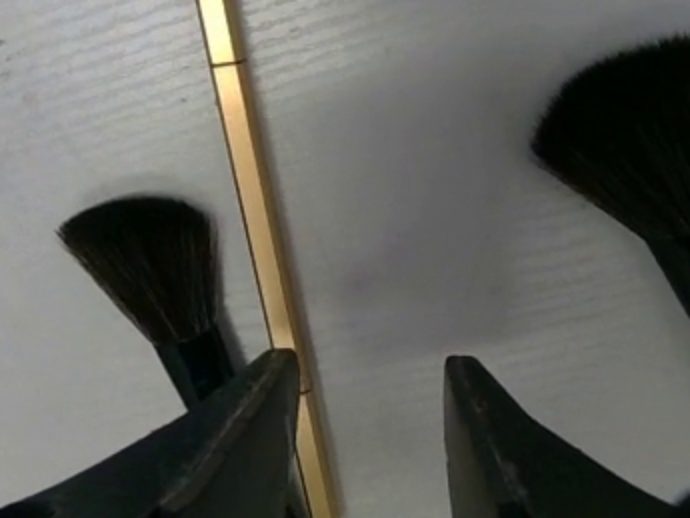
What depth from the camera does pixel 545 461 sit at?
0.291ft

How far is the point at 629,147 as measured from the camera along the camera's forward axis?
145 mm

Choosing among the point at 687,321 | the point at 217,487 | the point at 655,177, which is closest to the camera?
the point at 217,487

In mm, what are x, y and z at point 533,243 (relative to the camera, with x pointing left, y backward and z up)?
(-40, -164, 3)

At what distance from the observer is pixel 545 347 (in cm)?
17.2

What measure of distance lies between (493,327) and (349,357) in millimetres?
33

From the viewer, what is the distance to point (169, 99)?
160 mm

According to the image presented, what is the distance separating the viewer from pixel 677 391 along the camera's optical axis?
0.17 meters

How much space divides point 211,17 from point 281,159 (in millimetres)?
30

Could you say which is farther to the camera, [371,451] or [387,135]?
[371,451]

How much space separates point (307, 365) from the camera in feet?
0.58

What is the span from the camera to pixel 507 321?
0.561ft

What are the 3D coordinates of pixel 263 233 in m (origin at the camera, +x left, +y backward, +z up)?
(0.017, -0.165, 0.005)

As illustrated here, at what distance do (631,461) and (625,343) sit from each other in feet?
0.10

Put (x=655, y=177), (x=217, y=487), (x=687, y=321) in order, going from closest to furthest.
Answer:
1. (x=217, y=487)
2. (x=655, y=177)
3. (x=687, y=321)

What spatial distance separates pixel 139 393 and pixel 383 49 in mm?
95

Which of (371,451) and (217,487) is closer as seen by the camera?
(217,487)

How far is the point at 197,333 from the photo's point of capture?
0.563ft

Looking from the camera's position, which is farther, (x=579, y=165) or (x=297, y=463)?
(x=297, y=463)

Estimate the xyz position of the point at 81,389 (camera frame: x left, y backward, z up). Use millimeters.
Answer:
(61, -185, -30)

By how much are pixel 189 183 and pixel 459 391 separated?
7.7 centimetres

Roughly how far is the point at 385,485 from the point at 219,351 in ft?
0.17

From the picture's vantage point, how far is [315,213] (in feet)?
0.55
